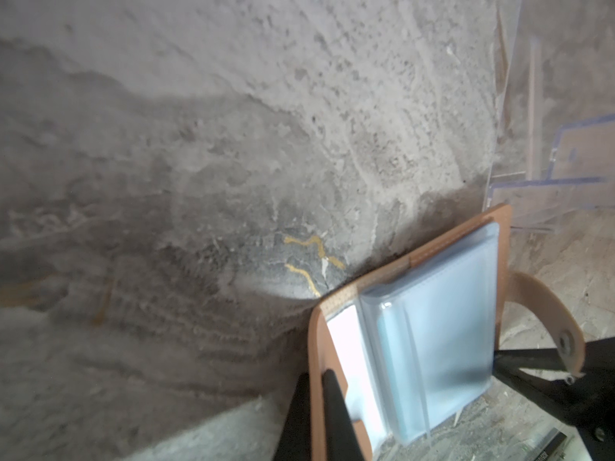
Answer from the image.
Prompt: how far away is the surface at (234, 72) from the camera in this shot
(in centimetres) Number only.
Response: 6.5

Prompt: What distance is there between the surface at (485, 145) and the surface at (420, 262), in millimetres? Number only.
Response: 62

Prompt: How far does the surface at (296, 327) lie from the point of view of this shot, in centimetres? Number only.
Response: 9.3

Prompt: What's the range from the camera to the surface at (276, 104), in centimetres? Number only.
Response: 7.1

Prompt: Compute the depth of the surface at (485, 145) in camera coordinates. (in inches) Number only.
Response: 4.7

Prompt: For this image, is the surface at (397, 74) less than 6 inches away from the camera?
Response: Yes.

